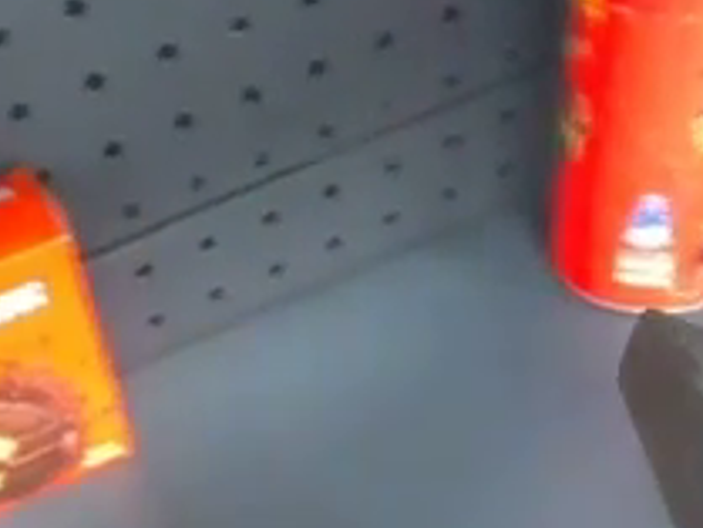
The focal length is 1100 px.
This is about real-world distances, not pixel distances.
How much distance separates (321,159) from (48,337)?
0.409 ft

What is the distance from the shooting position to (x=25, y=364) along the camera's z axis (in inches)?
12.64

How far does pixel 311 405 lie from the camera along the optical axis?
15.20 inches

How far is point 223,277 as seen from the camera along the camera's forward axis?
0.402 m

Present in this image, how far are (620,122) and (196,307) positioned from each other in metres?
0.151

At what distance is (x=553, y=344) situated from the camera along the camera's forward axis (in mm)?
403

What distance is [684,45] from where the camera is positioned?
1.126ft

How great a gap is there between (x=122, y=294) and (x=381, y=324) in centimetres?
9.7

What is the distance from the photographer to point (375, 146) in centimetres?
40.7

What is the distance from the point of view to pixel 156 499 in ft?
1.169

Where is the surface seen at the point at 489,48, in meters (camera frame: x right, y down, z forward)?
(0.045, -0.073, 0.412)

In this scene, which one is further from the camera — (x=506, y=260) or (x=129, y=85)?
(x=506, y=260)

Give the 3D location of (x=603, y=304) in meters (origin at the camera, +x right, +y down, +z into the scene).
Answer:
(0.085, 0.016, 0.412)

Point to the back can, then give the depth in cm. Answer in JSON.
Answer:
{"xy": [701, 35], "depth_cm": 34.1}

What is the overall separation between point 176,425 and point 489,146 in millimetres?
158

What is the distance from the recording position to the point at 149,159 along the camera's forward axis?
0.360m
